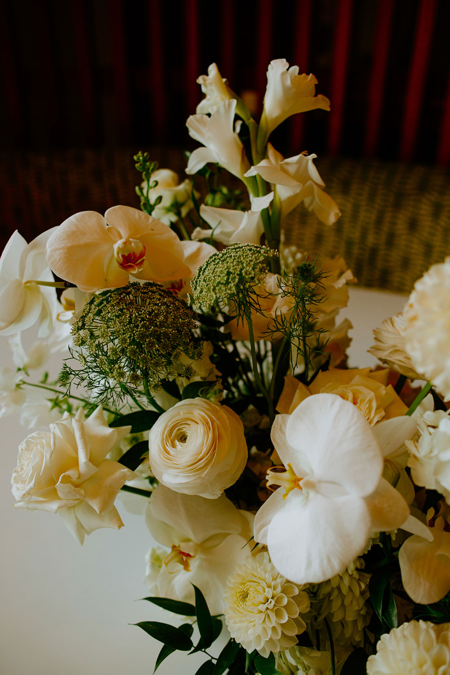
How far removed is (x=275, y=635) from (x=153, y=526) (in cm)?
15

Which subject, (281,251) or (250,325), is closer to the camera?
(250,325)

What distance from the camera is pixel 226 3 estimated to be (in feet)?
5.45

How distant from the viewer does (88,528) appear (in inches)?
15.4

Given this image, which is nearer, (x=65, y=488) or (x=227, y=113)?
(x=65, y=488)

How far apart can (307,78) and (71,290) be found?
28 cm

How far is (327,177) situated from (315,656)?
139cm

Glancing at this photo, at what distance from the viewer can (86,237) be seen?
1.28 feet

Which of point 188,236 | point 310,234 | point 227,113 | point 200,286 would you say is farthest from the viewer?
point 310,234

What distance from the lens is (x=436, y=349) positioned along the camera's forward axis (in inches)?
10.3

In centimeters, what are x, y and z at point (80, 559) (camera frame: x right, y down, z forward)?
(-15, 23, 57)

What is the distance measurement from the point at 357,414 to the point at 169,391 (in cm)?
20

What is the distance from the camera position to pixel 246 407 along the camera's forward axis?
1.61 feet

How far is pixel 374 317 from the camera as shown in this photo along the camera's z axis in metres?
0.98

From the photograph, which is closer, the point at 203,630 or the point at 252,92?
the point at 203,630

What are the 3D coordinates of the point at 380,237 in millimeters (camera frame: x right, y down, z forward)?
(442, -282, 1537)

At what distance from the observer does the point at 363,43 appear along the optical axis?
179cm

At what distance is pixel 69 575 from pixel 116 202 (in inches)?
50.7

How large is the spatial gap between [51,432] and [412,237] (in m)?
1.33

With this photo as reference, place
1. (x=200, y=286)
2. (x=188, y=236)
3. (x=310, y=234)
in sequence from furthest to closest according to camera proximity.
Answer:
(x=310, y=234) → (x=188, y=236) → (x=200, y=286)

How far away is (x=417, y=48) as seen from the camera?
159 centimetres

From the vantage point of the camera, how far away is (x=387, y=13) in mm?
1568

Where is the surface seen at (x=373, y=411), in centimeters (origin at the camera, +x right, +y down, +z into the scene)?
(10, 5, 37)
